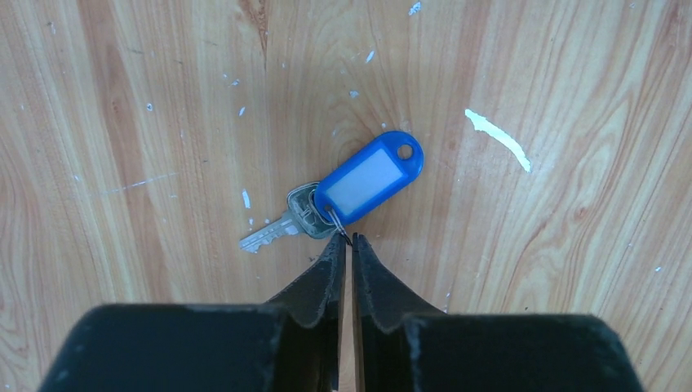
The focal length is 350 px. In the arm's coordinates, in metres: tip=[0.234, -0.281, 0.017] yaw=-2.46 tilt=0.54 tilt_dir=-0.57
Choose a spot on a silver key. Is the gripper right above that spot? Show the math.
Silver key: at (301, 220)
Where the gripper would land: (351, 234)
Error right in the image ≈ -0.022 m
Error up in the image ≈ 0.006 m
Image right, in the arm's axes = (cos(yaw), sin(yaw)) = (cos(-2.46), sin(-2.46)) = (-0.777, -0.630)
Image up, in the arm's axes = (-sin(yaw), cos(yaw)) = (0.630, -0.777)
Move = error right × image right + error up × image up = -0.022 × (-0.777, -0.630) + 0.006 × (0.630, -0.777) = (0.021, 0.009) m
Goal = tip + move = (0.234, -0.281) + (0.021, 0.009) = (0.255, -0.272) m
Length of the move = √(0.021² + 0.009²) = 0.023 m
Lined up (within 0.02 m)? 0.023 ≥ 0.02, so no
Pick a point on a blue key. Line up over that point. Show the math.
Blue key: at (375, 173)
Where the gripper would land: (351, 234)
Error right in the image ≈ 0.010 m
Error up in the image ≈ 0.031 m
Image right, in the arm's axes = (cos(yaw), sin(yaw)) = (cos(-2.46), sin(-2.46)) = (-0.777, -0.630)
Image up, in the arm's axes = (-sin(yaw), cos(yaw)) = (0.630, -0.777)
Move = error right × image right + error up × image up = 0.010 × (-0.777, -0.630) + 0.031 × (0.630, -0.777) = (0.012, -0.030) m
Goal = tip + move = (0.234, -0.281) + (0.012, -0.030) = (0.246, -0.311) m
Length of the move = √(0.012² + (-0.030)²) = 0.032 m
Lined up to begin with (within 0.02 m)? 0.032 ≥ 0.02, so no
